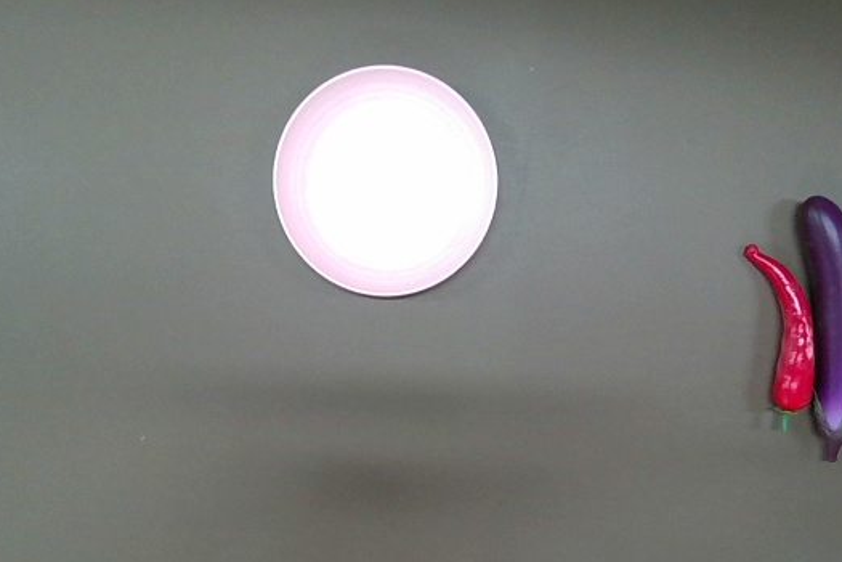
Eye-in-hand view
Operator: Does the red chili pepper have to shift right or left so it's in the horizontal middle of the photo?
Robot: Left.
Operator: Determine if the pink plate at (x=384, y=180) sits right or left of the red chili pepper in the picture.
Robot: Left.
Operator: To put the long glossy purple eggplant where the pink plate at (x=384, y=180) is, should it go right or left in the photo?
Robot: Left.
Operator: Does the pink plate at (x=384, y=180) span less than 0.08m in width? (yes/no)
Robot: No.
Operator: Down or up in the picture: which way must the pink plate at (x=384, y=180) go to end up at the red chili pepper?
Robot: Down.
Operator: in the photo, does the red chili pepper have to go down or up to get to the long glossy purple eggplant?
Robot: Up.
